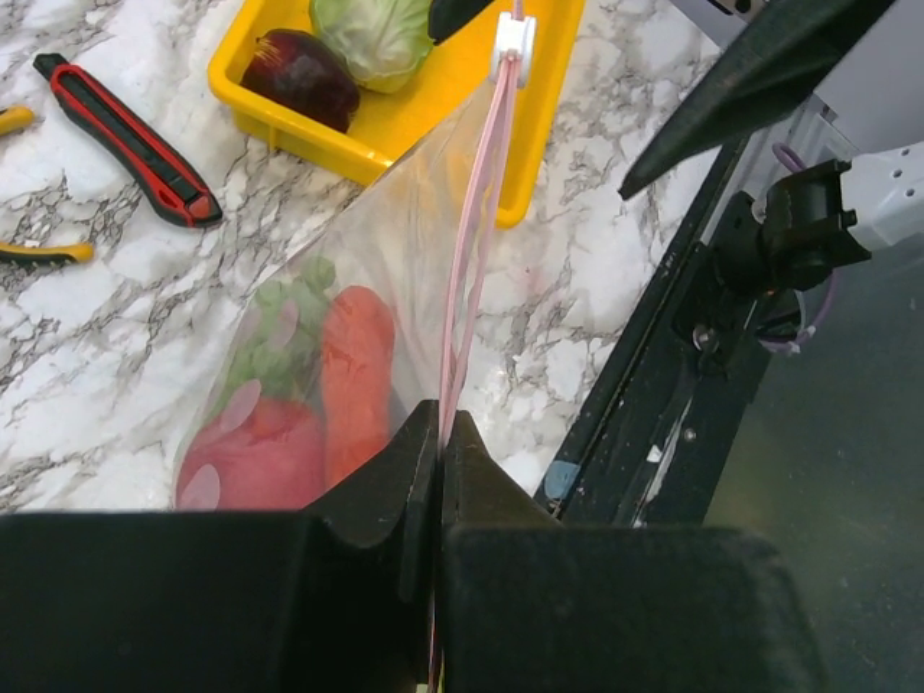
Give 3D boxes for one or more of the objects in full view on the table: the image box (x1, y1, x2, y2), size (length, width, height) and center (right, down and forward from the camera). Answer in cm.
- red black utility knife: [33, 53, 222, 228], [16.1, 3.7, 1.9], [-24.0, -14.4, 40.7] cm

